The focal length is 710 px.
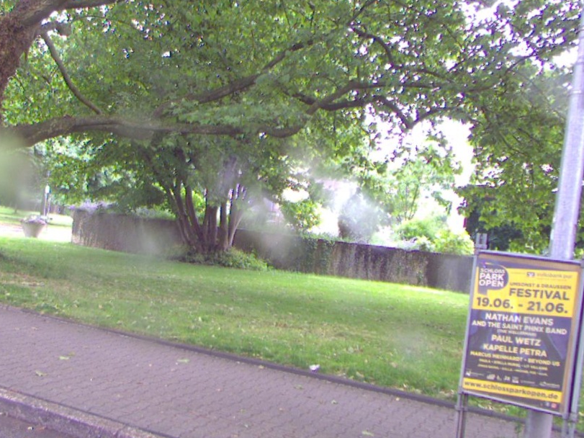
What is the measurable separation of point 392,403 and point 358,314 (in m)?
6.89

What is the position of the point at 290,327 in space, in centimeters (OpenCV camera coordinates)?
(-5, 148, 1016)

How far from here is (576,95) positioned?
5055 mm

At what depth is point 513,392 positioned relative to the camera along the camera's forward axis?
15.7 ft

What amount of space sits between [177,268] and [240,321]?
40.3 ft

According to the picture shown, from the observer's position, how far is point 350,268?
87.1 feet

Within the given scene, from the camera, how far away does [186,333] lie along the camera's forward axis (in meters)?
8.68

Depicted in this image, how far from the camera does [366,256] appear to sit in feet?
86.8

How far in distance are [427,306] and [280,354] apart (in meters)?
10.1

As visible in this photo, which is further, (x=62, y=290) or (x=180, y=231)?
(x=180, y=231)

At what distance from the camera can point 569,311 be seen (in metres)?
4.64

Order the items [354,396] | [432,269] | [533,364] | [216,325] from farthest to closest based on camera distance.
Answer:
1. [432,269]
2. [216,325]
3. [354,396]
4. [533,364]

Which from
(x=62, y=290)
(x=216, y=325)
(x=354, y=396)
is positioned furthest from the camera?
(x=62, y=290)

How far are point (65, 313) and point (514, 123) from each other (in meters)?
9.62

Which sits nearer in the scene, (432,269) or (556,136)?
(556,136)

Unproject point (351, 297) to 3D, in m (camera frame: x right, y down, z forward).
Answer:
(1.39, 1.86, 17.80)

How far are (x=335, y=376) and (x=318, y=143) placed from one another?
9.96m

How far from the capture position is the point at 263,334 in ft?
29.8

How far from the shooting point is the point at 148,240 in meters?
28.6

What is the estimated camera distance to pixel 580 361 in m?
4.54

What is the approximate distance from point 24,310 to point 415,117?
34.9ft

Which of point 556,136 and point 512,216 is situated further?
point 512,216

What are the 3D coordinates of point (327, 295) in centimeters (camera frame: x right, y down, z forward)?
(80, 179, 1742)
